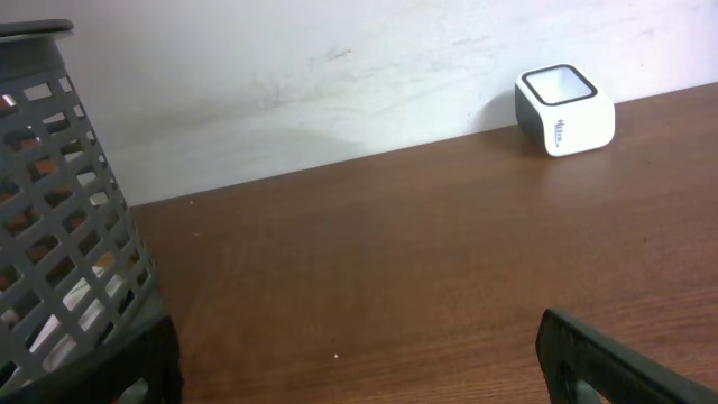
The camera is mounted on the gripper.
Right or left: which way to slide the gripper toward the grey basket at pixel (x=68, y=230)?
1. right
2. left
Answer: 2. left
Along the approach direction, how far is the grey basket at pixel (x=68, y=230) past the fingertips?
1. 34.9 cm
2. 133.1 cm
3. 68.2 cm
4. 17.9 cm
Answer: 4. 17.9 cm
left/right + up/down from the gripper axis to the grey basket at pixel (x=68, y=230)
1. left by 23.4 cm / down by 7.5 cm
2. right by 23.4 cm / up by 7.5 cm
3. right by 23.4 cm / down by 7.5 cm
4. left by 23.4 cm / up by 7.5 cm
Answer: 1. left by 23.4 cm / down by 7.5 cm
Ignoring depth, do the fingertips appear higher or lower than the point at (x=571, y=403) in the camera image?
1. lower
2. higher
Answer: 2. higher
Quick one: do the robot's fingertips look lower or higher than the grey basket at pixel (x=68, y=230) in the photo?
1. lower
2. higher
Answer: 1. lower
